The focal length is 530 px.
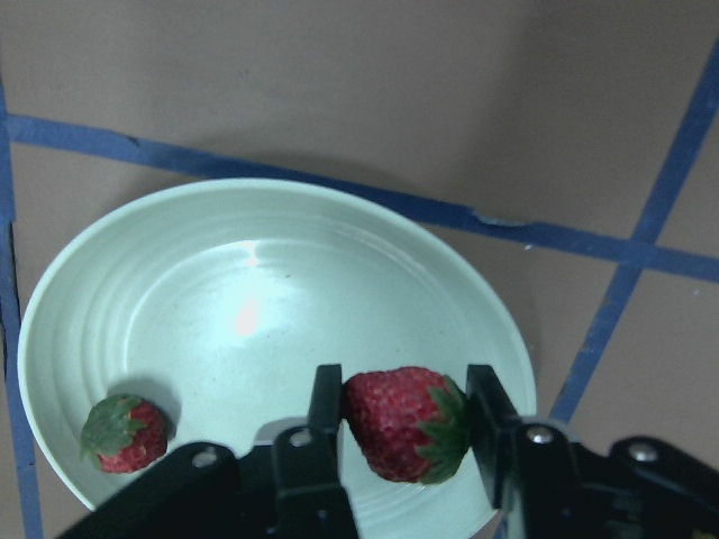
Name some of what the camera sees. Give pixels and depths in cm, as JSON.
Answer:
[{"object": "plate", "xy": [281, 327], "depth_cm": 20.8}, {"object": "strawberry", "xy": [406, 425], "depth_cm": 13.3}]

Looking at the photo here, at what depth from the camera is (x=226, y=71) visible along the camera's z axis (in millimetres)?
175

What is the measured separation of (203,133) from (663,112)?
0.514 feet

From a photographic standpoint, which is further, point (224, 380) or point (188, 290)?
point (224, 380)

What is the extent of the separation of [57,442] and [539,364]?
0.661 ft

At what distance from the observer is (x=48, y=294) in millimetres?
184

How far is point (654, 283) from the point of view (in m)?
0.201

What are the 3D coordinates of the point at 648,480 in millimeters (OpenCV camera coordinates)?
(52, 39, 96)

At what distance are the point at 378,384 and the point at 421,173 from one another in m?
0.081

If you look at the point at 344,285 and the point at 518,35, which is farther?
the point at 344,285

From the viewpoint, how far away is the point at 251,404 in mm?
226

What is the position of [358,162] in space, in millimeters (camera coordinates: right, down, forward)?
(-3, -37, 186)

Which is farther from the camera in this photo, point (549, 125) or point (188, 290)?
point (188, 290)

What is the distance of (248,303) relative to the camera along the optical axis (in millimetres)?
204

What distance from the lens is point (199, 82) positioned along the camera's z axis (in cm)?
17.7

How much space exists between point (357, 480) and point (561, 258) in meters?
0.135

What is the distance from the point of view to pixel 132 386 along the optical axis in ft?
0.725

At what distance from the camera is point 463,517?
0.765ft
